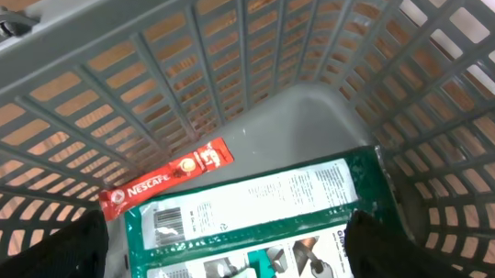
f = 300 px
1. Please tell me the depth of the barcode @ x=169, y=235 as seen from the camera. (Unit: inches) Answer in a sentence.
The barcode @ x=169, y=235 appears at a camera distance of 13.0 in.
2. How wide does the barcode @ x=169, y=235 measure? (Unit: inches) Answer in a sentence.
To fit around the barcode @ x=169, y=235, the fingers should spread 1.2 in.
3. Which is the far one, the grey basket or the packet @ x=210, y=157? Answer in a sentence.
Of the grey basket and the packet @ x=210, y=157, the more distant from the viewpoint is the packet.
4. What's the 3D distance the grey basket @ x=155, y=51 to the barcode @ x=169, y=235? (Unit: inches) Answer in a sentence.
The grey basket @ x=155, y=51 and the barcode @ x=169, y=235 are 8.6 in apart.
